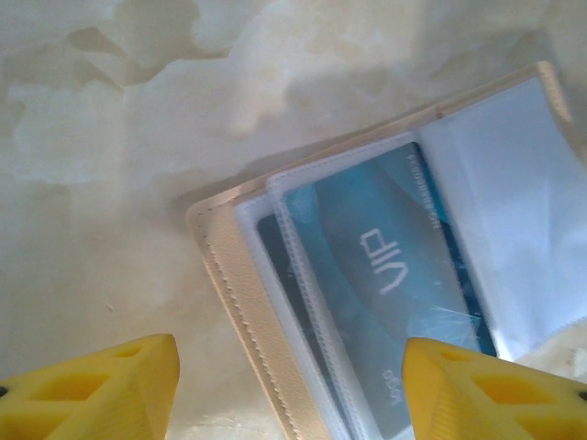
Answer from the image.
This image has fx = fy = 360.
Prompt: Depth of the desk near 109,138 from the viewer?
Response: The desk near 109,138 sits 4.2 inches from the camera.

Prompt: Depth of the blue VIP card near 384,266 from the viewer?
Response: The blue VIP card near 384,266 sits 4.7 inches from the camera.

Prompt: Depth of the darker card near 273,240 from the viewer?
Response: The darker card near 273,240 sits 4.3 inches from the camera.

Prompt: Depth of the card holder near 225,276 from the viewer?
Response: The card holder near 225,276 sits 4.5 inches from the camera.

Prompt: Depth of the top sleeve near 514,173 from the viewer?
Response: The top sleeve near 514,173 sits 5.6 inches from the camera.

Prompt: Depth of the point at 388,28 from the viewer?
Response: The point at 388,28 sits 5.3 inches from the camera.

